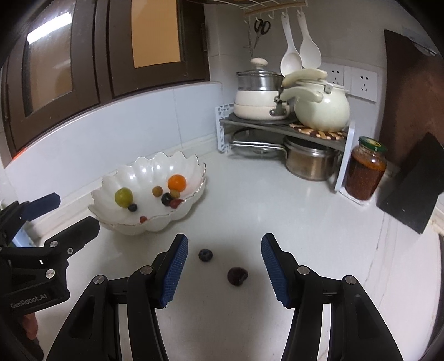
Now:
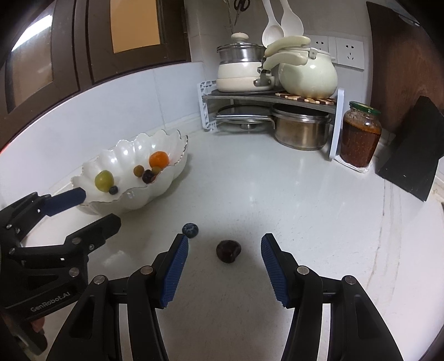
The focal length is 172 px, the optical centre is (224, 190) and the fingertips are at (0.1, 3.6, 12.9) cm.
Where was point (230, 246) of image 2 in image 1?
[239, 272]
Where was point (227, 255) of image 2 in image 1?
[236, 279]
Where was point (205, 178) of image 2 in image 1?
[220, 203]
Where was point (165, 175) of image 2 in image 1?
[185, 204]
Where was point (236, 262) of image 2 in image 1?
[243, 284]
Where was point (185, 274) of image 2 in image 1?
[195, 290]
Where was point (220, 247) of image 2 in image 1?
[230, 273]
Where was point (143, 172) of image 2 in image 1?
[162, 193]
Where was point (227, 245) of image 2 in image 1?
[237, 271]
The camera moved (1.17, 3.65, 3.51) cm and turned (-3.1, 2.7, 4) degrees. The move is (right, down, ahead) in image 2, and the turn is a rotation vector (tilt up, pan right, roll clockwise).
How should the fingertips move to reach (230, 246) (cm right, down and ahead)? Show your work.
Same point in image 1: (239, 272)
Lens distortion: too large to triangulate
Estimated depth ≈ 18.7 cm
Right of the camera ≈ 0.7 cm
Down from the camera ≈ 6.3 cm
Offset = (right, down, depth) - fingertips = (0.7, 6.3, 18.7) - (0.1, 3.6, 12.9) = (0.6, 2.7, 5.8) cm
If I closed now, would that point be between the fingertips? no
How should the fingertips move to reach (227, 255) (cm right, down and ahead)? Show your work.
Same point in image 1: (236, 279)
Lens distortion: too large to triangulate
Estimated depth ≈ 18.1 cm
Right of the camera ≈ 0.4 cm
Down from the camera ≈ 7.2 cm
Offset = (right, down, depth) - fingertips = (0.4, 7.2, 18.1) - (0.1, 3.6, 12.9) = (0.3, 3.6, 5.2) cm
If I closed now, would that point be between the fingertips? no
